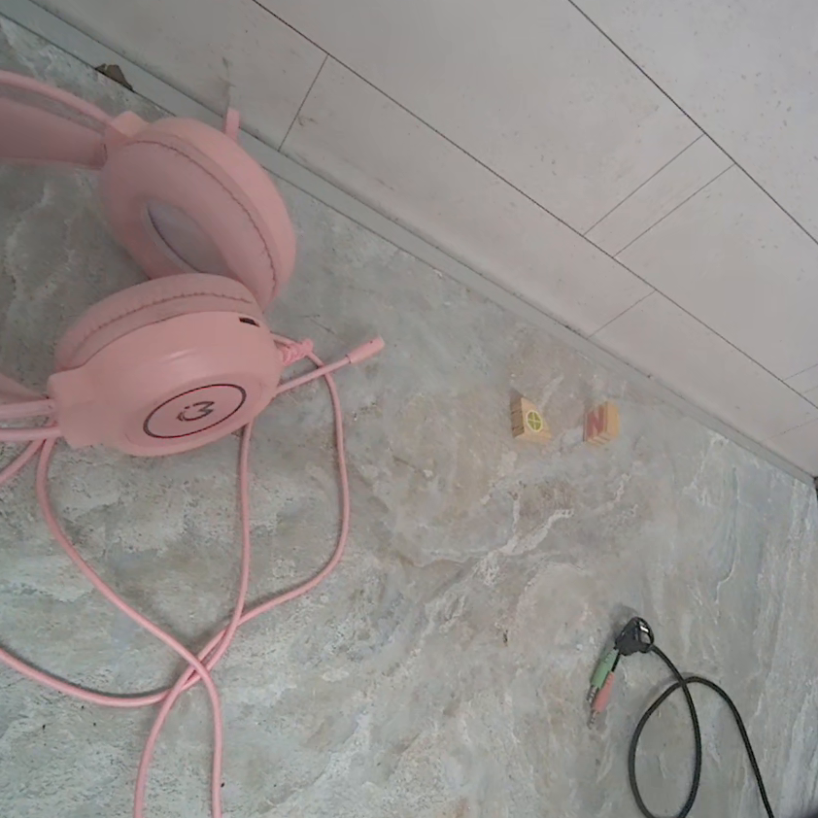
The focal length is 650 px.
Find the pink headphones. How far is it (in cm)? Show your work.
Pixel: (173, 359)
Edge pixels: (25, 439), (84, 101)
Apparent span = sqrt((84 - 25)^2 + (439 - 101)^2) = 343 px
Actual span: about 16.9 cm
Distance from the camera = focal length * actual span / apparent span = 650 * 16.9 / 343 = 32.0 cm
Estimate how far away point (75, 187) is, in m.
0.38
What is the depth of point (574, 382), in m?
0.61
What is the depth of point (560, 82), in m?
0.44
